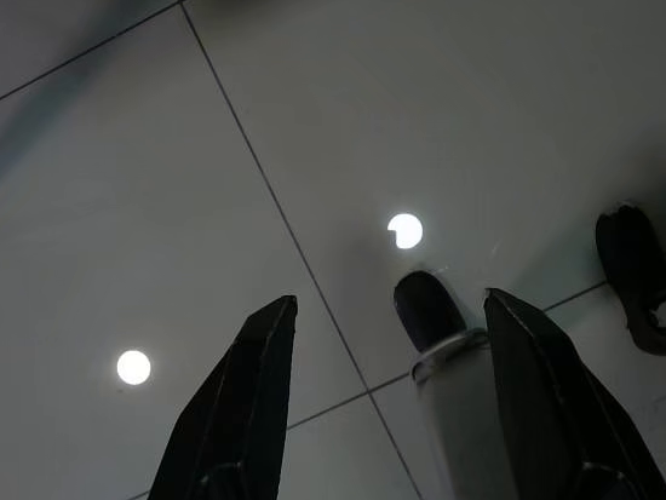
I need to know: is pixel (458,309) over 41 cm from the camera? Yes
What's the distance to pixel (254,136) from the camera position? 63.6 cm
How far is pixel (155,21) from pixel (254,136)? 21.6 cm
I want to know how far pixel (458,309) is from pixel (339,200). 19.9 cm
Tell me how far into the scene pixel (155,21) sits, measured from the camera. 66.6 cm
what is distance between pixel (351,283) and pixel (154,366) 28.6 cm
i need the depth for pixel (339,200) 61.9 cm
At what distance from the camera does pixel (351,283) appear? 61.9 cm
